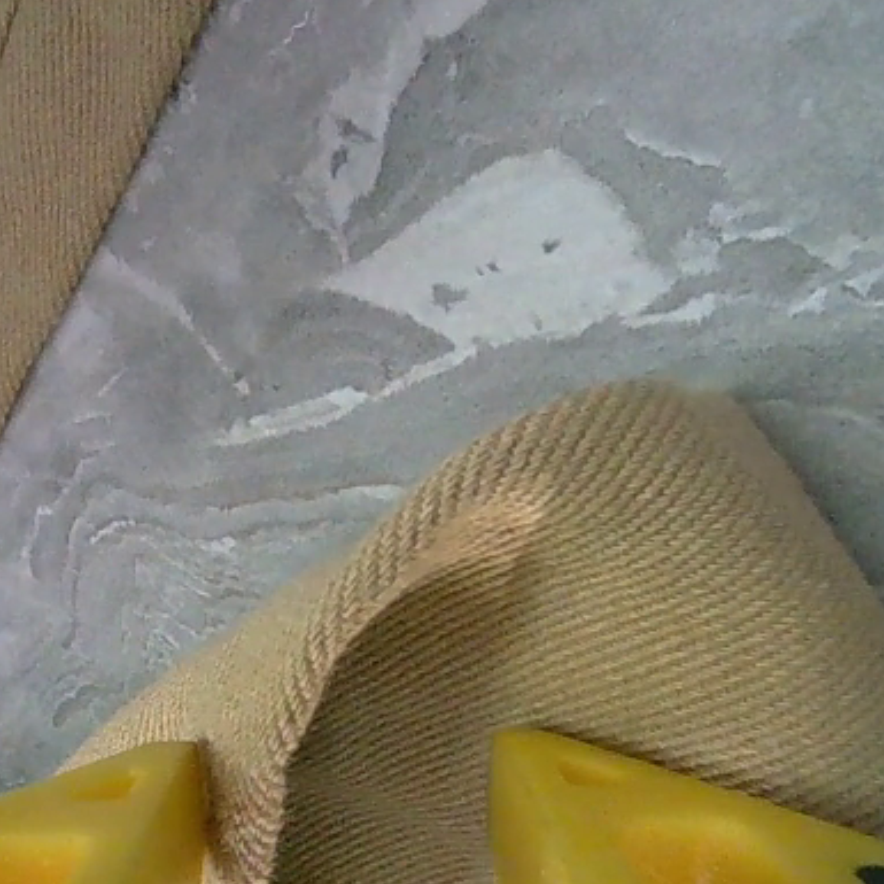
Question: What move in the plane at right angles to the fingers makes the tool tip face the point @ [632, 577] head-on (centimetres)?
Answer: Right: 2.5 centimetres, then up: 2.7 centimetres

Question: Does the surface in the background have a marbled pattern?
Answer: Yes, it does.

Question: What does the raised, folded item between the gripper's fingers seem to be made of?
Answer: It seems to be made of woven or knitted cloth.

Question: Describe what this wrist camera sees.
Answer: A tan, ribbed piece of fabric is bunched up into a fold between two yellow gripper fingers at the bottom of the view. It rests on a grey surface with white marble-like patterns. More tan ribbed material shows in the upper left corner.

